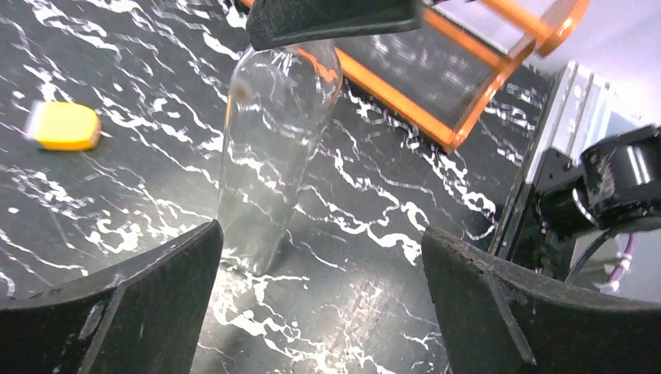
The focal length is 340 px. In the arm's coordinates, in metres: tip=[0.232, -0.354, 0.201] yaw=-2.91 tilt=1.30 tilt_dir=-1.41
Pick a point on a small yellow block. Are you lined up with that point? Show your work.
Small yellow block: at (62, 125)
Spot straight below the gripper: (275, 287)
Error right in the picture ≈ -0.212 m
Error up in the picture ≈ 0.141 m
Picture right, in the arm's axes = (cos(yaw), sin(yaw)) = (cos(-2.91), sin(-2.91)) = (-0.973, -0.230)
Picture up, in the arm's axes = (-sin(yaw), cos(yaw)) = (0.230, -0.973)
Move = error right × picture right + error up × picture up = -0.212 × (-0.973, -0.230) + 0.141 × (0.230, -0.973) = (0.239, -0.088) m
Target = tip + move = (0.232, -0.354) + (0.239, -0.088) = (0.471, -0.442) m
Length of the move = √(0.239² + (-0.088)²) = 0.255 m
Lined up (within 0.02 m)? 0.255 ≥ 0.02, so no
